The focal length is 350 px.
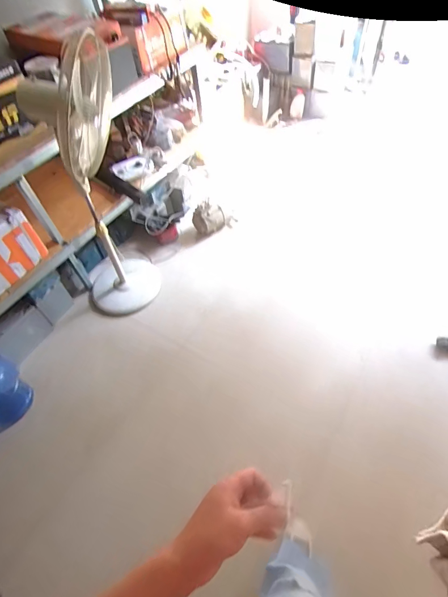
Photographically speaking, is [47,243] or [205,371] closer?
[47,243]

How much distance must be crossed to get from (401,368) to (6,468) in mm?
1749

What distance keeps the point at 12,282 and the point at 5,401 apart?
530mm

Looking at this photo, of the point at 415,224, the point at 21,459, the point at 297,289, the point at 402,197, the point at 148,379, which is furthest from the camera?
the point at 402,197

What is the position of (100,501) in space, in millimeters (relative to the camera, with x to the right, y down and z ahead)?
(-524, 860, 1472)

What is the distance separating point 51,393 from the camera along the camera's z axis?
5.372ft

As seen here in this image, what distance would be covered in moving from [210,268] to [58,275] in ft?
2.65

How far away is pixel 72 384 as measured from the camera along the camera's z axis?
1678 mm

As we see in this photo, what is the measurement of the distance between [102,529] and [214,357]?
861 millimetres

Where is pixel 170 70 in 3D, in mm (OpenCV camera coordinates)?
(-255, -1087, 1657)

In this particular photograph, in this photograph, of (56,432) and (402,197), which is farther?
(402,197)

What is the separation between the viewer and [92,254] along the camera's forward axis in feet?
6.36

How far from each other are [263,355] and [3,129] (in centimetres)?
142.0

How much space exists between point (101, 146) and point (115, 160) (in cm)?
72.1

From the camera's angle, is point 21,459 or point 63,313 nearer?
point 21,459

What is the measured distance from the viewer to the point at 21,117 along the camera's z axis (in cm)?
121.6

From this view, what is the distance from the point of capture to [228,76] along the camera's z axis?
225.7cm

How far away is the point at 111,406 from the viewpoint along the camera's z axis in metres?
1.68

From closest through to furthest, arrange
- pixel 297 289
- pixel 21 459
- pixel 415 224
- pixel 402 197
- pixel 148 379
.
pixel 21 459 < pixel 148 379 < pixel 297 289 < pixel 415 224 < pixel 402 197

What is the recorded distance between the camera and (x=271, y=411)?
1635 millimetres

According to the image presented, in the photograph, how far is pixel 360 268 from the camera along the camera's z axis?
212.2cm

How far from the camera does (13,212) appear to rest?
1347mm

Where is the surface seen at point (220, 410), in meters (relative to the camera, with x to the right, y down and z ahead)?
(-0.018, 0.541, 1.671)
